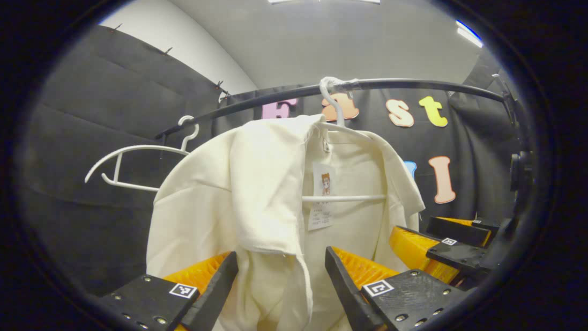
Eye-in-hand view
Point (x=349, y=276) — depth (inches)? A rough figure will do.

The camera is 4 inches from point (x=349, y=276).

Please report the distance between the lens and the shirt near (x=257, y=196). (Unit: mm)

It's 120 millimetres away.

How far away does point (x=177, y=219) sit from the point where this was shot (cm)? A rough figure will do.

Somewhere near 12 centimetres.

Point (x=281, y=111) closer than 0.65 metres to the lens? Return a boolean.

false

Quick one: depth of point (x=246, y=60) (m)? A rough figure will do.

I'd estimate 2.07 metres.

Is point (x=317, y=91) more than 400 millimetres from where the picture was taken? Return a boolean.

false

